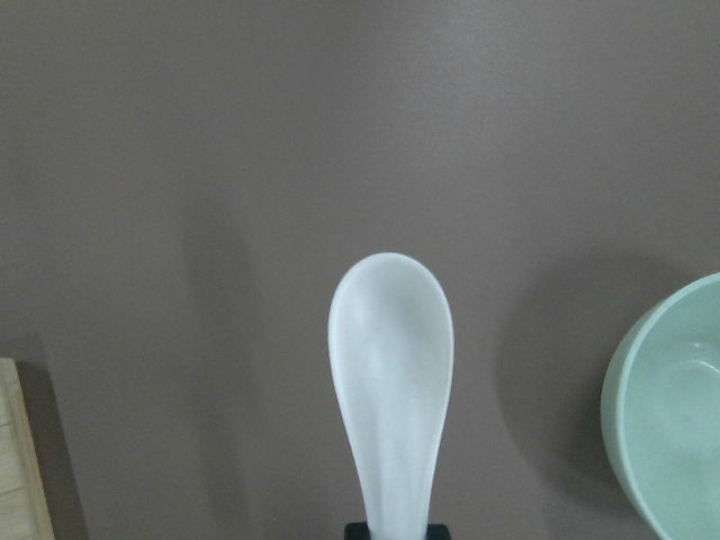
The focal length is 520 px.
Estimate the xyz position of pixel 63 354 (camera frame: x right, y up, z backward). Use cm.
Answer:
(-15.4, -4.2, -27.1)

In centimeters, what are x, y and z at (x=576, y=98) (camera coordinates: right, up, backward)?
(12.2, 9.9, -29.6)

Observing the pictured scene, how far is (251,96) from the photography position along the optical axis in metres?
0.295

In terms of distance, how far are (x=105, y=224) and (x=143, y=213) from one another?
21 millimetres

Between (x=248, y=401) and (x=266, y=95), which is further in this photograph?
(x=266, y=95)

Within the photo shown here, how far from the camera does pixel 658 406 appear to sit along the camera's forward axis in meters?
0.263

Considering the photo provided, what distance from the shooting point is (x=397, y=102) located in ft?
0.968

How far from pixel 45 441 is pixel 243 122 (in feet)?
0.644

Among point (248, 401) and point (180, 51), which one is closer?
point (248, 401)

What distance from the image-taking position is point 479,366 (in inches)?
10.69

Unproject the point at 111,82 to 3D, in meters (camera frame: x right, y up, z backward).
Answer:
(-0.141, 0.108, -0.296)

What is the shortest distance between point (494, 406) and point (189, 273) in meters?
0.174

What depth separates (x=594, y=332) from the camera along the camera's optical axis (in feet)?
0.902

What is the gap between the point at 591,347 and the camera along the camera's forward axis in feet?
0.897

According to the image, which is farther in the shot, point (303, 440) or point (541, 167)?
point (541, 167)

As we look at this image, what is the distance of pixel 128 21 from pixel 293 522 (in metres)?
0.291

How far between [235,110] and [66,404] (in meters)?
0.179

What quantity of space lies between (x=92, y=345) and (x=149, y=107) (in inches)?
5.29

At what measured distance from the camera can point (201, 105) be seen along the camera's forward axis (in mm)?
294

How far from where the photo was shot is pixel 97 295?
0.276 meters

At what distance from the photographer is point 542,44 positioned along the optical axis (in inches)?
11.88
